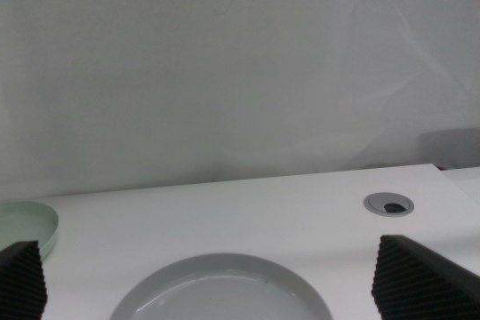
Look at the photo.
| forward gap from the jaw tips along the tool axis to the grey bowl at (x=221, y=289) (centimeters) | 21.6 |
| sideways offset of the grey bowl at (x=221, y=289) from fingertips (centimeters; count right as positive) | 1.9 |
